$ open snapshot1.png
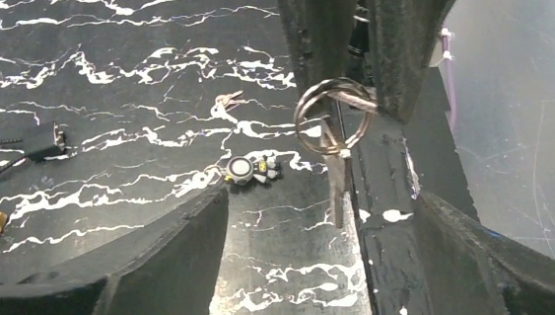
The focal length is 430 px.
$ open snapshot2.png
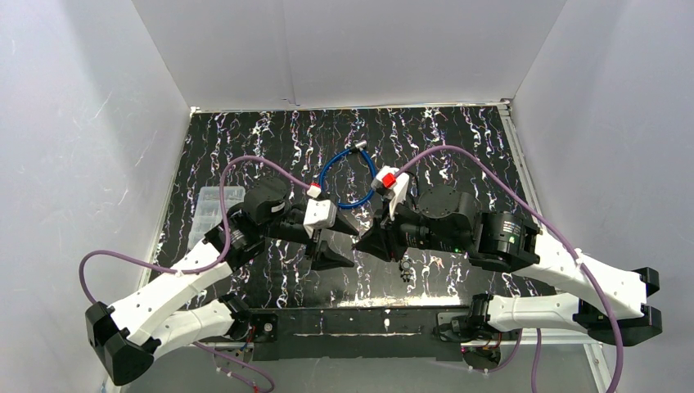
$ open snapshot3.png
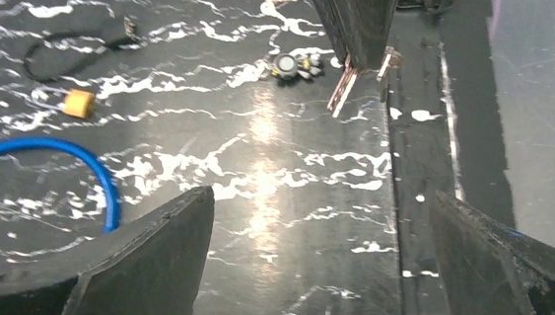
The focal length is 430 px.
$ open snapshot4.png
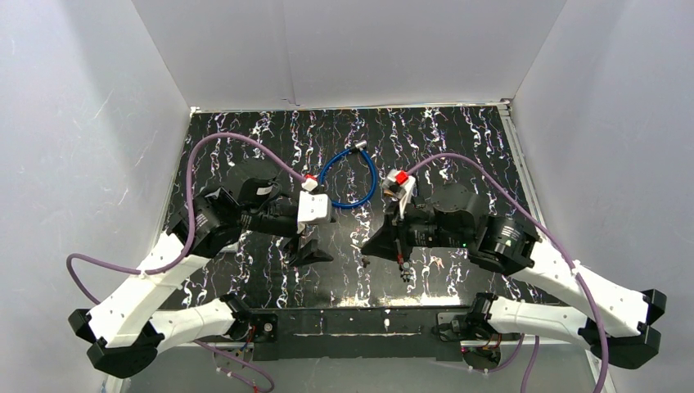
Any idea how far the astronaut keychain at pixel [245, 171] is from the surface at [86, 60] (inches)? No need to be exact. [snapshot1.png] About 10 inches.
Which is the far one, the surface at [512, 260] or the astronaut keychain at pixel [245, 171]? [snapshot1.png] The astronaut keychain at pixel [245, 171].
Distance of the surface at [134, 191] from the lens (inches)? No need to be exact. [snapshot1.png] About 17 inches.
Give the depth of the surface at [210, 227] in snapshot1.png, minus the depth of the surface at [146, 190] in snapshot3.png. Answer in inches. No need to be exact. -14 inches.
